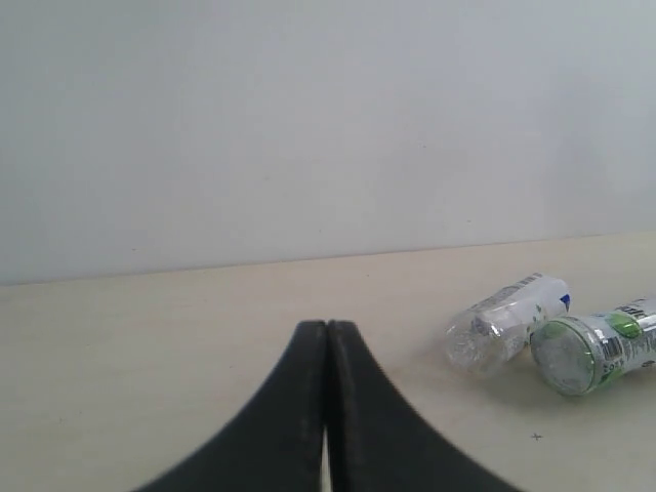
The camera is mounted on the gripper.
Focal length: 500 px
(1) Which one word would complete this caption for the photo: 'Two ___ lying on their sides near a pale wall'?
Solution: Bottles
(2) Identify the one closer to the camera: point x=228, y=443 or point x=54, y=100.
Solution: point x=228, y=443
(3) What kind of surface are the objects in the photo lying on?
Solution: They are lying on a flat, plain, light tan surface.
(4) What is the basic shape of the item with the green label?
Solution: Roughly cylindrical
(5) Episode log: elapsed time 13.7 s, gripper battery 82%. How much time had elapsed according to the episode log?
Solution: The elapsed time was 13.7 s.
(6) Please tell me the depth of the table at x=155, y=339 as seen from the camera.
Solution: roughly 46.6 cm
